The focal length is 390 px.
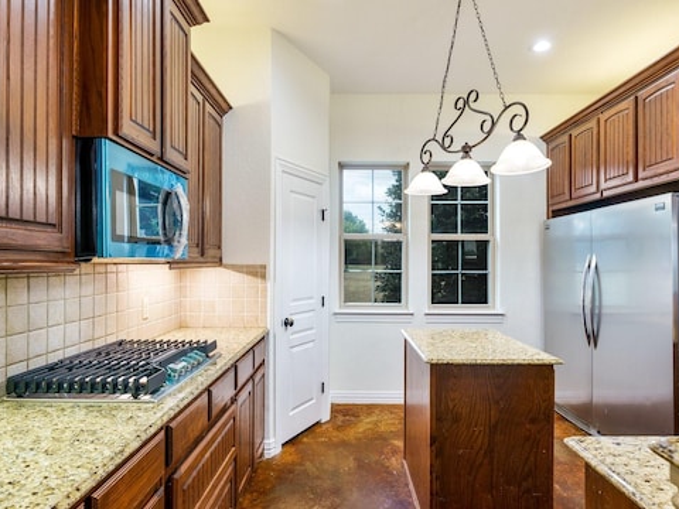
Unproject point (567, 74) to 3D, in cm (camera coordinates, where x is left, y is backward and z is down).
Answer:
(-206, -345, -162)

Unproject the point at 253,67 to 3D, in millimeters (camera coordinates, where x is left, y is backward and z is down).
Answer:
(619, -2859, -1360)

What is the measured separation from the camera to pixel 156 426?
1.23 metres

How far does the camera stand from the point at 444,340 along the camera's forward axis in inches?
88.6

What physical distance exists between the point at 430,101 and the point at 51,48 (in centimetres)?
338

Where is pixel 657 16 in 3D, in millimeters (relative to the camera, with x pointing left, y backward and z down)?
(-2197, -2630, -1648)

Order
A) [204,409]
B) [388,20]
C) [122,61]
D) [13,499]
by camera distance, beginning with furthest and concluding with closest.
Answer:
[388,20] → [204,409] → [122,61] → [13,499]

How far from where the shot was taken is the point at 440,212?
4006 millimetres

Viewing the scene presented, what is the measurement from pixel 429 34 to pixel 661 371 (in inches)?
108

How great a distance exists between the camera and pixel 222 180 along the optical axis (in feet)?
9.42

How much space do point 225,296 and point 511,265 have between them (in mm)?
2730

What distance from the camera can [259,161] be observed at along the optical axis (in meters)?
2.85

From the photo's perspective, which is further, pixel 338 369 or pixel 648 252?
pixel 338 369

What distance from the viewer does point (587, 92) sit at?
380cm

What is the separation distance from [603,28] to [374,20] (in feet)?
5.53

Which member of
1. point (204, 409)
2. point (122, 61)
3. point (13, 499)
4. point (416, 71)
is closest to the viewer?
point (13, 499)

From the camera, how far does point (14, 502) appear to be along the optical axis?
80 cm

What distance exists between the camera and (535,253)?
382 centimetres

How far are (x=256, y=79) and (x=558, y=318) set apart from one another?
10.5 ft

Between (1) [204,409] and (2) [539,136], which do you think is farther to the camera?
(2) [539,136]

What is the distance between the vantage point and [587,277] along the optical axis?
294cm

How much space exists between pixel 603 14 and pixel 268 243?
282 centimetres

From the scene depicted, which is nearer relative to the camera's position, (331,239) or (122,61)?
(122,61)
